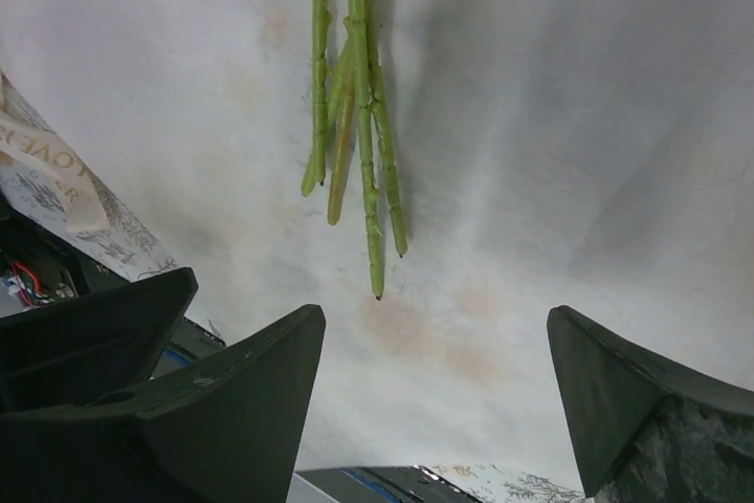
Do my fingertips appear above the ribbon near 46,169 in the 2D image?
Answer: no
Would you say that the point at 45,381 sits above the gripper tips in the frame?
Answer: no
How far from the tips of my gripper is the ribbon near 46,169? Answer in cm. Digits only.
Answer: 26.2
